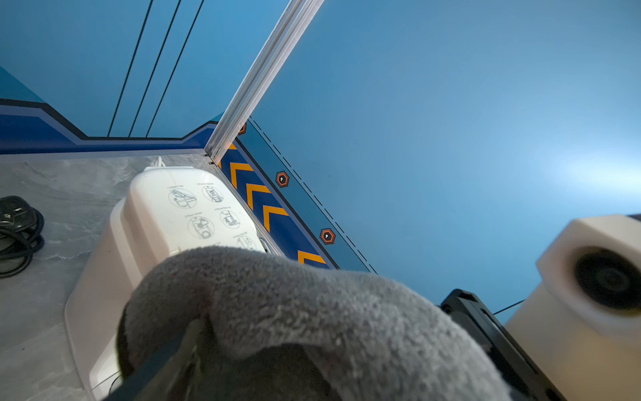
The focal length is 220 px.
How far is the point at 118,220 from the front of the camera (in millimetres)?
202

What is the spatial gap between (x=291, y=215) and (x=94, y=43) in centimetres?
49.4

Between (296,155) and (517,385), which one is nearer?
(517,385)

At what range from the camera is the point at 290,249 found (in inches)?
26.97

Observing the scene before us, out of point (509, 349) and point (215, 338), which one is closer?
point (215, 338)

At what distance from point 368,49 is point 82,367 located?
0.671m

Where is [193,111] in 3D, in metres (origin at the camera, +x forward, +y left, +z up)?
(0.559, 0.299, 0.200)

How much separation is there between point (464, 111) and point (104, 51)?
0.638m

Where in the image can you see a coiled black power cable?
[17, 229]

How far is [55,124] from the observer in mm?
371

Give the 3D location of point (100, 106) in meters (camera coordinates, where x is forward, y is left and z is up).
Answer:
(0.400, 0.380, 0.152)

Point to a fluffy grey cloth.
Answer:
(311, 305)

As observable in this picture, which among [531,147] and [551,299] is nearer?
[551,299]

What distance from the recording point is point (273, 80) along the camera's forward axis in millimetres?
601

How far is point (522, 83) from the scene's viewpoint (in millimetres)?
408

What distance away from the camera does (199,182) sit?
242mm

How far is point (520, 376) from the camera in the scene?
10.4 centimetres

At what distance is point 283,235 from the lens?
2.247 ft

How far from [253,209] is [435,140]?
531mm
